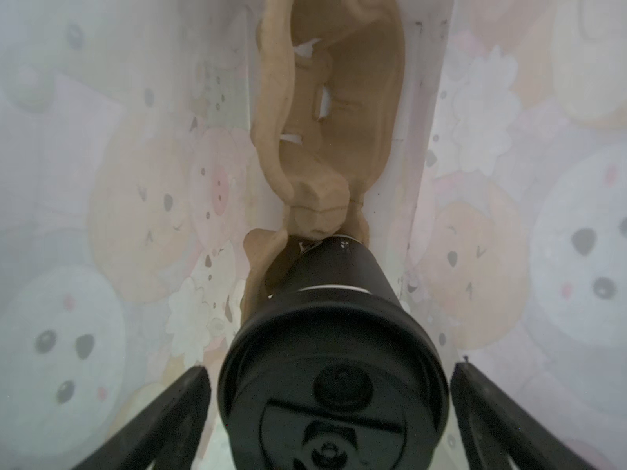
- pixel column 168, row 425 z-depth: 7.7 centimeters
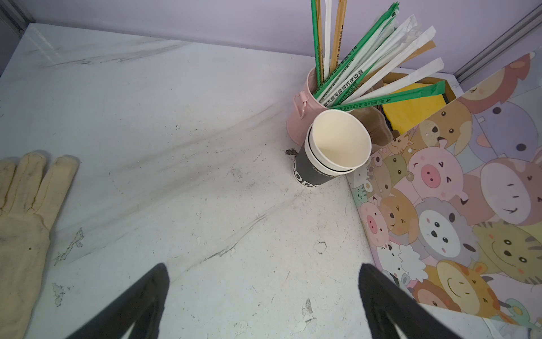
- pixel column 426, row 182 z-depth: 23.4 centimeters
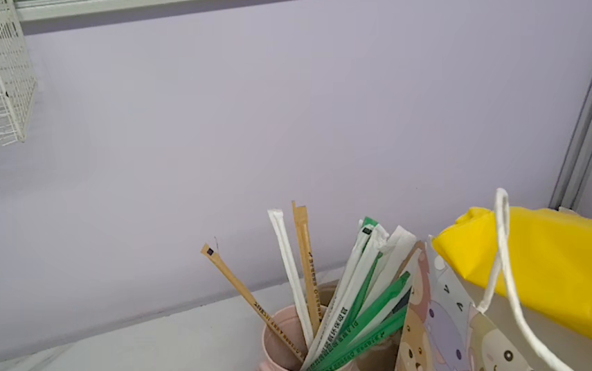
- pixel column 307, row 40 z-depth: 59.2 centimeters
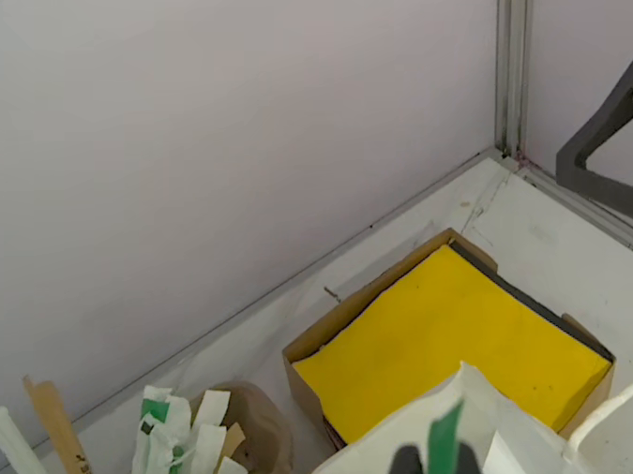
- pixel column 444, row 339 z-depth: 58.3 centimeters
